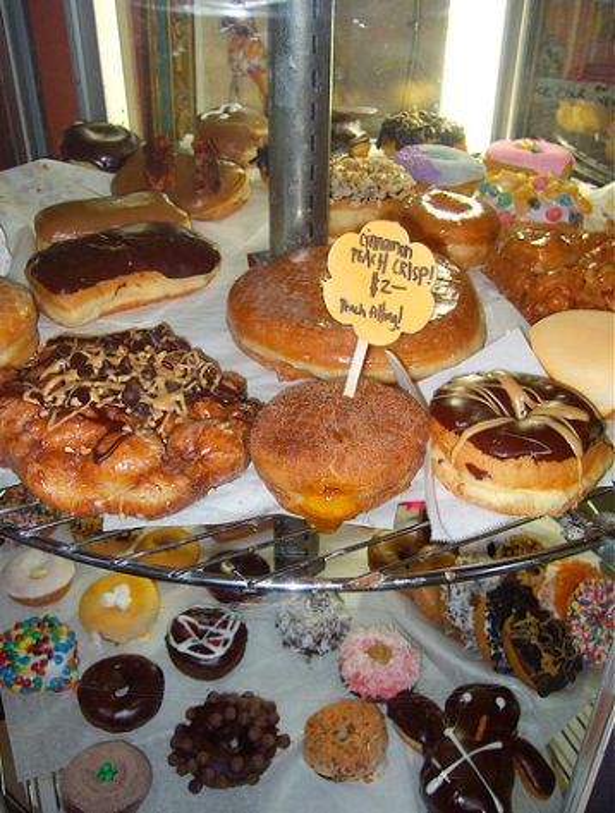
The width across the pink frosted donut seen at (378,662) works out to 7.6 cm.
The physical width of the handwritten sign comes out to 7.4 cm.
The chocolate glazed donut seen at (121,693) measures 8.5 cm across.
The chocolate sprinkle donut seen at (227,741) measures 10.7 cm across.
A grasp on the yellow frosted donut seen at (119,607) requires a jaw opening of about 7.9 cm.
The pink frosted donut seen at (378,662) is at a depth of 89.1 cm.
